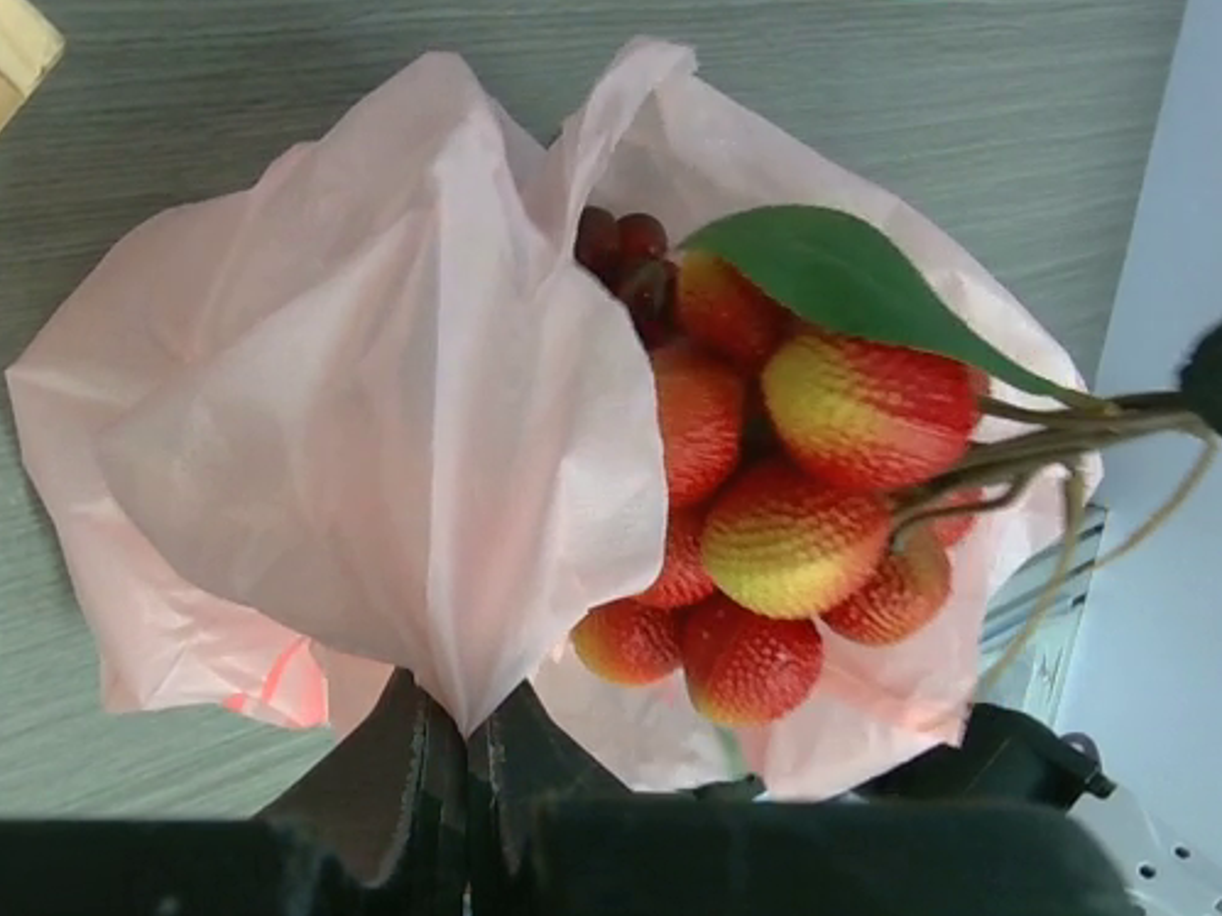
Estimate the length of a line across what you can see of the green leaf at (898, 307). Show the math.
Real span: about 7.2 cm
Edge pixels: (738, 214), (1055, 399)
Span in the image = sqrt((1055 - 738)^2 + (399 - 214)^2) = 367 px
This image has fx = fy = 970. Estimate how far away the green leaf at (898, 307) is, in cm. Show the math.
Distance from the camera = focal length * real span / span in the image = 970 * 7.2 / 367 = 19.0 cm
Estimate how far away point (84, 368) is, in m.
0.252
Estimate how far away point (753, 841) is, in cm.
3.3
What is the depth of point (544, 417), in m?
0.130
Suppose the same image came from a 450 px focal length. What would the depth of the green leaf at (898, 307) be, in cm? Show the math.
Distance from the camera = focal length * real span / span in the image = 450 * 7.2 / 367 = 8.8 cm
